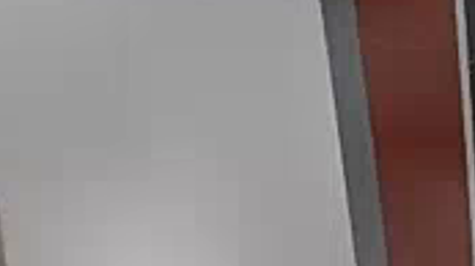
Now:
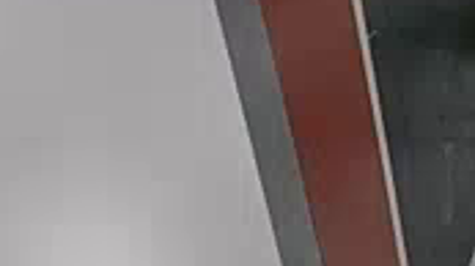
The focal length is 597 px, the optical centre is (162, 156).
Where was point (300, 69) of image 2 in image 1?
[392, 92]
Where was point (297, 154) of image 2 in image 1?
[379, 181]
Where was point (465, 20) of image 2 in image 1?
out of view
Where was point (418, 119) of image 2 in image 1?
out of view
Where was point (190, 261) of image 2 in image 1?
out of view
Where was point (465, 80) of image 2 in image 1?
out of view
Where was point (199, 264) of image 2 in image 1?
out of view
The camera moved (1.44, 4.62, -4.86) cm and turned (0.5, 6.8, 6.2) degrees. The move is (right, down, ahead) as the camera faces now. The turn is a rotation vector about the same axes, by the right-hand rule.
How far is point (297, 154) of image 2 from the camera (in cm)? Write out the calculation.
Match in image 1: (379, 181)
Lens distortion: small
Corrected for the turn = (379, 181) rotated by (-0.5, -6.8, -6.2) degrees = (304, 166)
Shift in y = 166 - 154 = 12 px
Pixels from centre = 166 - 156 = 10 px
Depth = (focal length * move down - pixels from centre * move ahead) / shift = (597 * 4.62 - 10 * (-4.86)) / 12 = (2758.14 - (-48.6)) / 12 = 2806.74 / 12 = 233.9 cm
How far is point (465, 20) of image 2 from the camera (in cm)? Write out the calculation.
Match in image 1: out of view, so can't triangulate
Estimated depth ~ 444.8 cm
